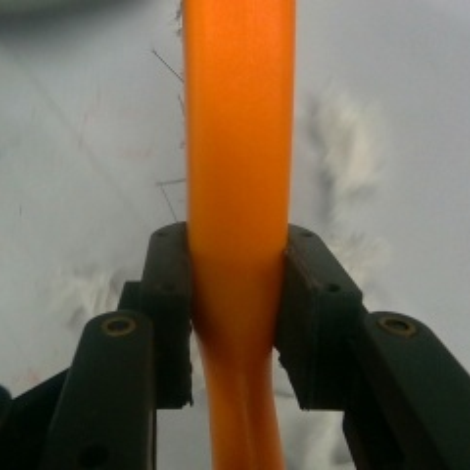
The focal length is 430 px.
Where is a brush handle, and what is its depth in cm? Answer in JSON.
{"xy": [239, 118], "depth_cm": 8.2}
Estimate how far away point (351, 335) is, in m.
0.076
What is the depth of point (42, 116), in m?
0.247
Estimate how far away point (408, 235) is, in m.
0.186
